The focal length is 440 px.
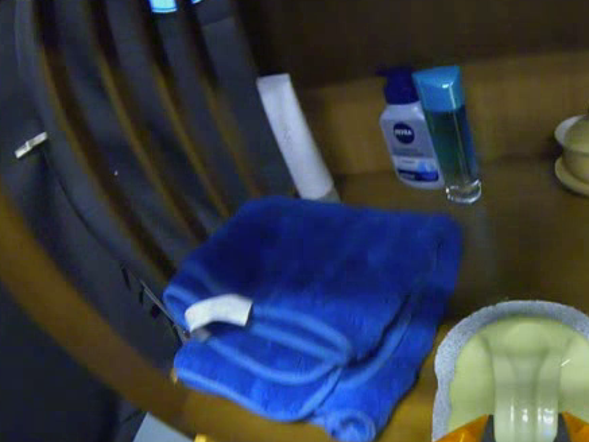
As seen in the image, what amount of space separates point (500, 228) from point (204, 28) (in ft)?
1.126

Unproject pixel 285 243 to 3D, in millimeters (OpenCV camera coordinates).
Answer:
(-7, 17, 319)

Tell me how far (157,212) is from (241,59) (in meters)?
0.193

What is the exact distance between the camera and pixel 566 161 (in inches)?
12.17

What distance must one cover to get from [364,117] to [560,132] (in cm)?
21.1

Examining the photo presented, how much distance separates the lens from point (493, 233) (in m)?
0.325

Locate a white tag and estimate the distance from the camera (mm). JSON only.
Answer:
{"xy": [221, 313], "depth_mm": 284}

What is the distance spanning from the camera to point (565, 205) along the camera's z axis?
31.2 centimetres

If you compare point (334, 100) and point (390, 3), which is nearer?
point (390, 3)

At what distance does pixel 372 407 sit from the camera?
0.222 m

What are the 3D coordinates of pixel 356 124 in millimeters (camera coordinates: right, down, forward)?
(62, -118, 471)

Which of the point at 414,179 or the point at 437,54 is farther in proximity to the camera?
the point at 414,179

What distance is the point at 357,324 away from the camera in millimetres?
236

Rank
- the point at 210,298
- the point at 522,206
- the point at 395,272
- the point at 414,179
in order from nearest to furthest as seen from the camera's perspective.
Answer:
the point at 395,272 → the point at 210,298 → the point at 522,206 → the point at 414,179

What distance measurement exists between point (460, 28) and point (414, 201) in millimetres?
194

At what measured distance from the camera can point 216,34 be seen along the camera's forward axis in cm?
39.3

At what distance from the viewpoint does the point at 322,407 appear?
0.238 m

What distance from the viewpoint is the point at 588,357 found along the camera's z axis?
0.388 feet

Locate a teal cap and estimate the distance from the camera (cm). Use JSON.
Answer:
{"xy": [441, 88], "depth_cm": 31.3}
